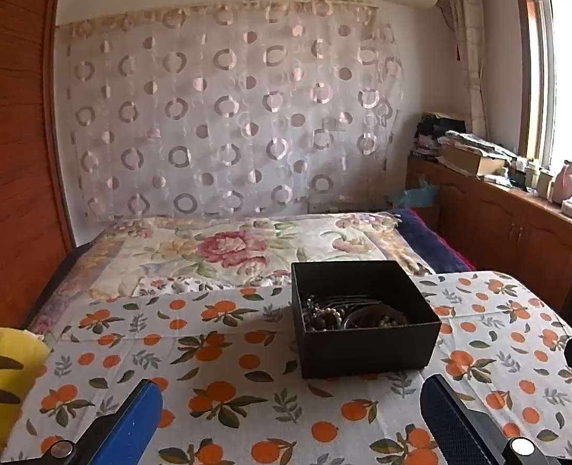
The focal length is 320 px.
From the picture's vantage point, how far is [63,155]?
1.81 metres

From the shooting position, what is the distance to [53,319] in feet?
2.14

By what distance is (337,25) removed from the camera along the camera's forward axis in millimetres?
1846

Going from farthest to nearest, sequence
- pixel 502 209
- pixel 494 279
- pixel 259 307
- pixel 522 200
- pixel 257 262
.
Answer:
1. pixel 502 209
2. pixel 522 200
3. pixel 257 262
4. pixel 494 279
5. pixel 259 307

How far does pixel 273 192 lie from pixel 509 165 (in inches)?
61.09

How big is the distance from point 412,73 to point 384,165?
75.3 centimetres

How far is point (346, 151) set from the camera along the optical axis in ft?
7.11

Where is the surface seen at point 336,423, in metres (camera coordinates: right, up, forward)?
(0.041, -0.151, 0.223)

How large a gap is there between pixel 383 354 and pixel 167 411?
19.8 cm

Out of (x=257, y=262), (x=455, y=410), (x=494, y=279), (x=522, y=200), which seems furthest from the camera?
(x=522, y=200)

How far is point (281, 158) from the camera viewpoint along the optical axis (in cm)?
213.6

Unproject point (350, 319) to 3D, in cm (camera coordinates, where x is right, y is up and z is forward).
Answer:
(6.8, -9.1, 32.6)

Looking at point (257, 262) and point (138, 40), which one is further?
point (138, 40)

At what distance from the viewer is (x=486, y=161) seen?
154.8 centimetres

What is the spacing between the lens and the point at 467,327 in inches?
13.12

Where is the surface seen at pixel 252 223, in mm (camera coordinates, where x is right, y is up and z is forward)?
(-145, 39, 1404)

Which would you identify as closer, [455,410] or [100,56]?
[455,410]

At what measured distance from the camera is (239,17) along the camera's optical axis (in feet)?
5.73

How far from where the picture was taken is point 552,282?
1.05m

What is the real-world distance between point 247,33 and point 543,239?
6.606ft

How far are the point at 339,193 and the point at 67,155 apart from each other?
1.94m

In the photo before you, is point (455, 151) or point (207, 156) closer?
point (455, 151)

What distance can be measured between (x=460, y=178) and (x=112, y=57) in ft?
7.52
